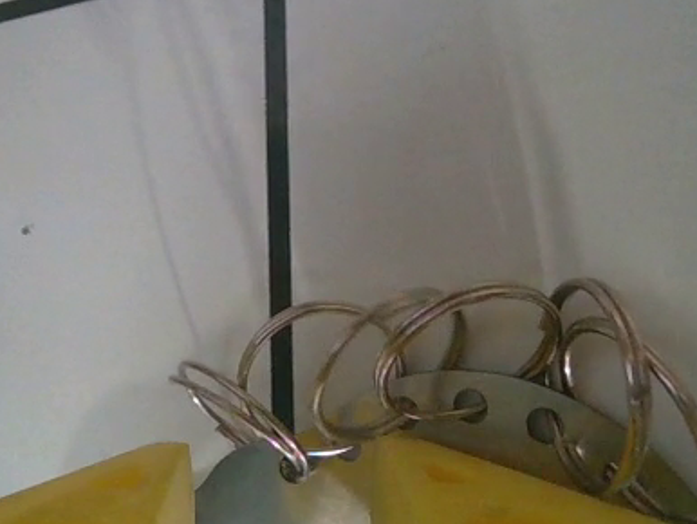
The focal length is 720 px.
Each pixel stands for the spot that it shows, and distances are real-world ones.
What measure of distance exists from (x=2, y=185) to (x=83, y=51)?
3.2 cm

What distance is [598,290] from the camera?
9.0 centimetres

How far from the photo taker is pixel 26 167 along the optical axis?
130 mm

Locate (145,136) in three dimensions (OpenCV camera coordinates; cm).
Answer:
(-3.5, -2.1, 11.7)

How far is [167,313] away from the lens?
0.12 metres

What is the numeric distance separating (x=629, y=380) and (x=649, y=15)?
0.139ft

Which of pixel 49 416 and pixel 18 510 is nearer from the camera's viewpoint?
pixel 18 510

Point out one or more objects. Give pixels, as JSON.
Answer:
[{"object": "keyring", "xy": [499, 409]}]

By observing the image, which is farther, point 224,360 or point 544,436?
point 224,360

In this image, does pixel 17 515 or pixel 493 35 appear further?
pixel 493 35

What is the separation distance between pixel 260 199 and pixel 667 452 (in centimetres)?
6.2

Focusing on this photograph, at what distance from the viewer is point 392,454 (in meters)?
0.09

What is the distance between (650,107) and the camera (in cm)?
8.6

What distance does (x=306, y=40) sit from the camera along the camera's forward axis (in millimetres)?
104

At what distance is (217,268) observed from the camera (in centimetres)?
11.2

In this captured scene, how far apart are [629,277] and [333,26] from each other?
0.05 meters

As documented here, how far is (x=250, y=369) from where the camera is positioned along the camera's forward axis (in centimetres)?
11.0

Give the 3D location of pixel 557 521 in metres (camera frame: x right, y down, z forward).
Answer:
(0.020, 0.025, 0.074)
